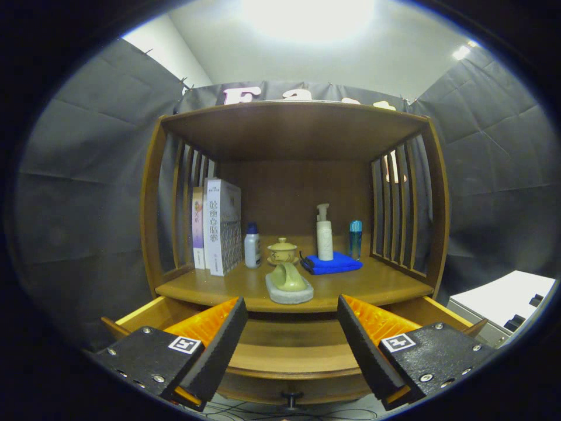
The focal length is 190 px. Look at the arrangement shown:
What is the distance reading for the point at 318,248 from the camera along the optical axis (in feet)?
1.721

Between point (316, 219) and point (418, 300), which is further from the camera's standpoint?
point (316, 219)

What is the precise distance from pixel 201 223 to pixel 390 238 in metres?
0.501

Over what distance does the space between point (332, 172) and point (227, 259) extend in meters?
0.452

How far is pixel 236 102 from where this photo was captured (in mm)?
1196

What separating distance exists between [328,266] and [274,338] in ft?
0.755

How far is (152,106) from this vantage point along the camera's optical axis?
843 mm

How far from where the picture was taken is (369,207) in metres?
0.604

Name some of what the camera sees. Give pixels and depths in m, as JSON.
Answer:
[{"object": "folded blue cloth", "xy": [333, 263], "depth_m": 0.448}, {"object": "lidded tea cup", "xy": [282, 251], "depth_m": 0.483}, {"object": "countertop", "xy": [378, 283], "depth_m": 0.327}, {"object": "scrub brush", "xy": [288, 285], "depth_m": 0.282}, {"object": "blue bottle", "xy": [356, 238], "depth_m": 0.506}, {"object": "small white bottle", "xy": [252, 245], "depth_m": 0.475}]

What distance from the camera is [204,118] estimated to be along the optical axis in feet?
1.048

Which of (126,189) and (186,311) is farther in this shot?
(126,189)

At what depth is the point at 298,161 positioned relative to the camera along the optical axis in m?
0.624

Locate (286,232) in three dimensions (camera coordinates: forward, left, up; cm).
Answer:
(61.1, -1.7, -8.1)

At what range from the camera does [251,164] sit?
2.070 ft

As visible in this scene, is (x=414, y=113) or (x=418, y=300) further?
(x=414, y=113)

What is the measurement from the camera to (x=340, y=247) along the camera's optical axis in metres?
0.601

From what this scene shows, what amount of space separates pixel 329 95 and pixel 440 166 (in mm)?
1421

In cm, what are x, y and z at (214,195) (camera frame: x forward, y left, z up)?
(41.0, 14.7, 4.0)
